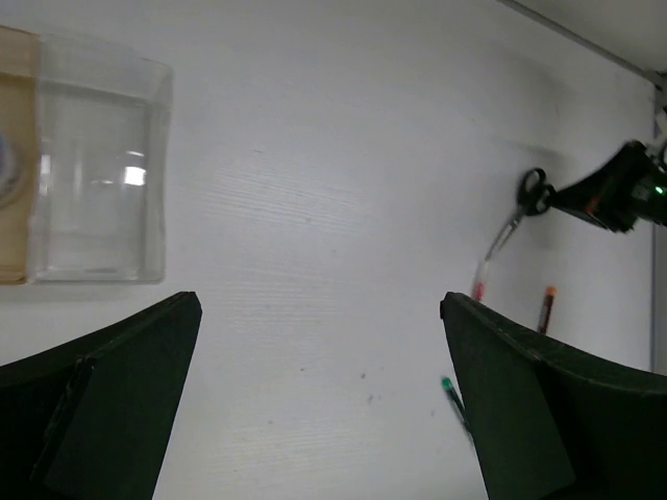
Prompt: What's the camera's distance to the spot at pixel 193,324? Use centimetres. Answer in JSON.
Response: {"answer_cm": 14.4}

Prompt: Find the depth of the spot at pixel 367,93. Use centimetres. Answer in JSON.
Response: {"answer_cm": 44.4}

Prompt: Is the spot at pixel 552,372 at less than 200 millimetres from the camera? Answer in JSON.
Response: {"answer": true}

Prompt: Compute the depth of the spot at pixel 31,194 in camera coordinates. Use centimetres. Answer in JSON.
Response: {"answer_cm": 30.6}

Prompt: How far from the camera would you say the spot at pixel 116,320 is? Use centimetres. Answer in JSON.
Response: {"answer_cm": 33.0}

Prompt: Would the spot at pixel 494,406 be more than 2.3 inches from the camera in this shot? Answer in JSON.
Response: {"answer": true}

